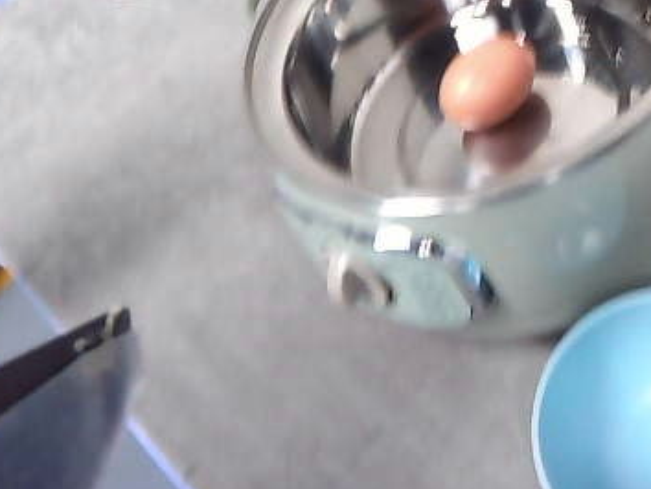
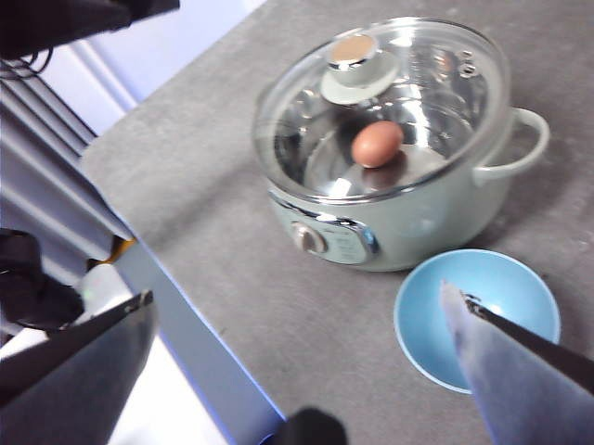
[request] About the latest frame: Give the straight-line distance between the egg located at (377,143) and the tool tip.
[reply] Close to 33 cm.
